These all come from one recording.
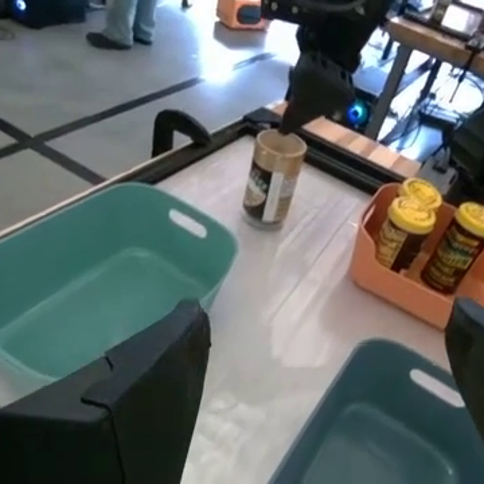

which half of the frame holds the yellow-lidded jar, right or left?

right

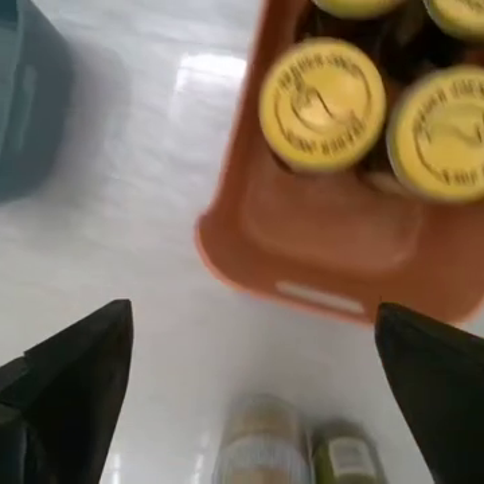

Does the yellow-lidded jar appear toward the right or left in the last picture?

right

